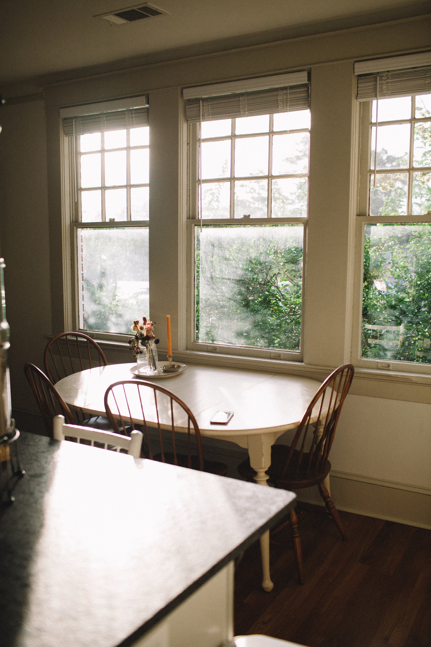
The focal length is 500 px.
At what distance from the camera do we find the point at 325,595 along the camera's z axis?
217 cm

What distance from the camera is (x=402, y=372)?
2.83 meters

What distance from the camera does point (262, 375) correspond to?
3035mm

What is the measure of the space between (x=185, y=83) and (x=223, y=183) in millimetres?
702

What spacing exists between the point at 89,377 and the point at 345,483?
1.64 m

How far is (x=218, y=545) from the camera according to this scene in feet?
2.93

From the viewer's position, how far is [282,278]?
3146 mm

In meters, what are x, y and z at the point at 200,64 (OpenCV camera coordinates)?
(-0.10, -1.67, 3.21)

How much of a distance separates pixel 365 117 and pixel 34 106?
2629mm

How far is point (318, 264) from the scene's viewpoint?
2.95 metres

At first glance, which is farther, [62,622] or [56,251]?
[56,251]

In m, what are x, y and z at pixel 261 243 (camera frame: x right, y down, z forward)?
(0.29, -0.52, 3.20)

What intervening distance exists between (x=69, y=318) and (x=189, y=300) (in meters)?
1.16

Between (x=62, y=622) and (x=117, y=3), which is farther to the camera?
(x=117, y=3)

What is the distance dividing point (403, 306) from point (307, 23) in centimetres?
169

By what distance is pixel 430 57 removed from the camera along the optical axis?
8.47ft

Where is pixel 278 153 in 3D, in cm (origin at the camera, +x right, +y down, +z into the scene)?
(39, -105, 308)

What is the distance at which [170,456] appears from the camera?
2.52m

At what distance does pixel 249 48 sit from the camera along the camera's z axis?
9.92 ft

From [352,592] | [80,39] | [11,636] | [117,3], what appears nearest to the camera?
[11,636]

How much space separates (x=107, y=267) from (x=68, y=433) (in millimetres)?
2440

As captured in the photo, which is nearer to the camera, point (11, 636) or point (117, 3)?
point (11, 636)

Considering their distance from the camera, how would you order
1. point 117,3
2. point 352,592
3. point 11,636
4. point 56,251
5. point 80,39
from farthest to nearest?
point 56,251 → point 80,39 → point 117,3 → point 352,592 → point 11,636
